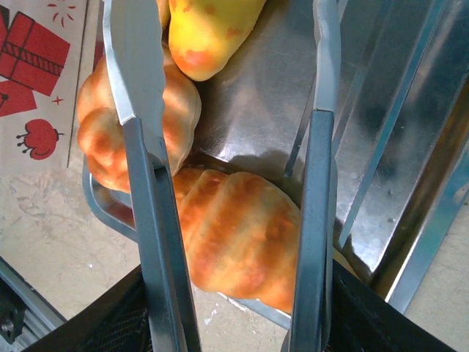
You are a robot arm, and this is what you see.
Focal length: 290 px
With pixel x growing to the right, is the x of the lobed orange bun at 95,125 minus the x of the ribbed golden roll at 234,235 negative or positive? negative
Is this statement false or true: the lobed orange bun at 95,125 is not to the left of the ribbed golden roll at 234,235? false
